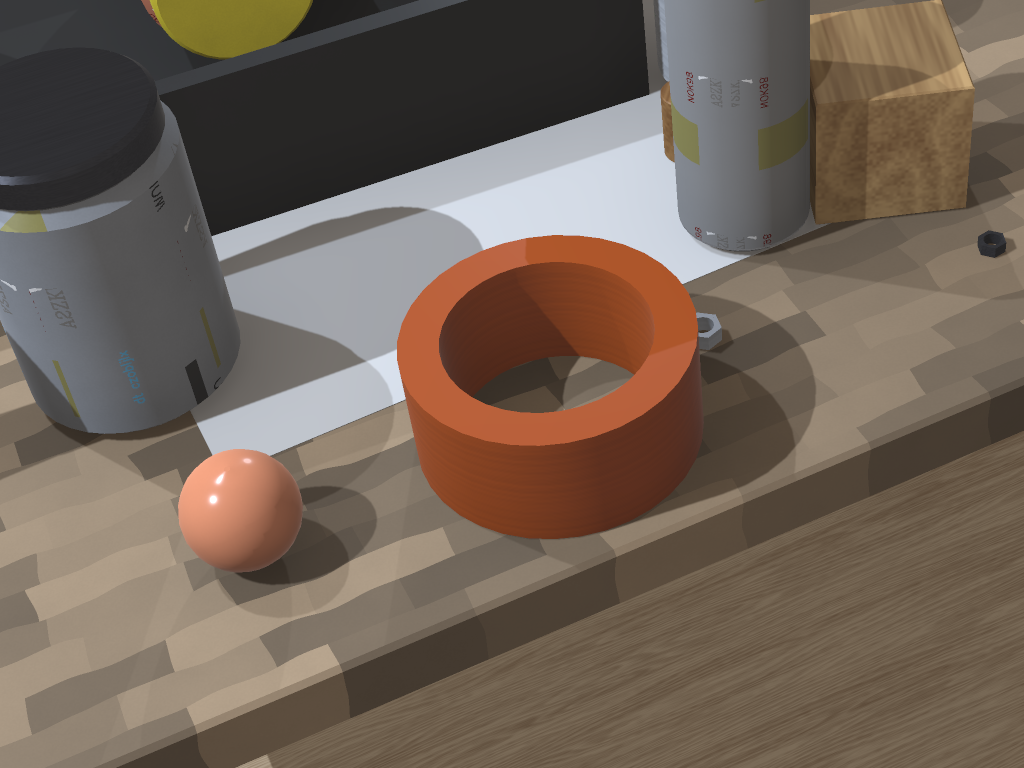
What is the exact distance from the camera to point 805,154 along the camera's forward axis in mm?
715

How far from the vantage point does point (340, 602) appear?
0.635m

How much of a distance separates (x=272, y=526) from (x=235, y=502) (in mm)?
15

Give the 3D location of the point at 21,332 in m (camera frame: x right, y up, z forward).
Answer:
(-0.178, 0.019, 0.670)

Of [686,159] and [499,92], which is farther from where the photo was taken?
[499,92]

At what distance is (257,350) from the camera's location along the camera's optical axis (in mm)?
729

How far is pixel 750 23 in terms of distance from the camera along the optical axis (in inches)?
25.81

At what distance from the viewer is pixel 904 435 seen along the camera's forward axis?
0.662m

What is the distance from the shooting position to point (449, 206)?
0.778 meters

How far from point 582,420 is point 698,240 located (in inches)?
6.14

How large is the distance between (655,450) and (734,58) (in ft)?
0.485

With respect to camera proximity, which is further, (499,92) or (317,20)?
(317,20)

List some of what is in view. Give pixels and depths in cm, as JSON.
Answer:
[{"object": "jar", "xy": [105, 247], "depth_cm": 63.6}, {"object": "nut", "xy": [991, 239], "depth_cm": 72.3}]

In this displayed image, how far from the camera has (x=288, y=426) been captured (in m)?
0.697

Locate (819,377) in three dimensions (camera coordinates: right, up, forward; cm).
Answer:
(11.4, 0.2, 68.4)

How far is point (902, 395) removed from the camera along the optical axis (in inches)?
26.49

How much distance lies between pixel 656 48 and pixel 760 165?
15.8 cm

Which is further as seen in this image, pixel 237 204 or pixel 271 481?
pixel 237 204
